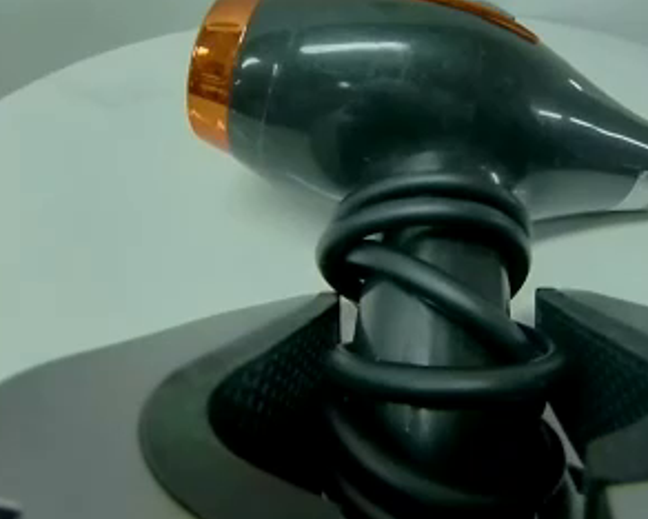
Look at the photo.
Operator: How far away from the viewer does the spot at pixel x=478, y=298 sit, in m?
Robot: Around 0.086 m
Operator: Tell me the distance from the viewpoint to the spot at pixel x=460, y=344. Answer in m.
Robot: Around 0.088 m
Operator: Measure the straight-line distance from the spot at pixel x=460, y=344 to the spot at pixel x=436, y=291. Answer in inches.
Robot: Around 0.6 in
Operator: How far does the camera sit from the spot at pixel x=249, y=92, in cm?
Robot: Around 10.4 cm
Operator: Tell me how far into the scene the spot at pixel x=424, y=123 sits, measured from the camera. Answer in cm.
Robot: Around 9.0 cm
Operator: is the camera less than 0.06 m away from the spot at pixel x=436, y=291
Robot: No
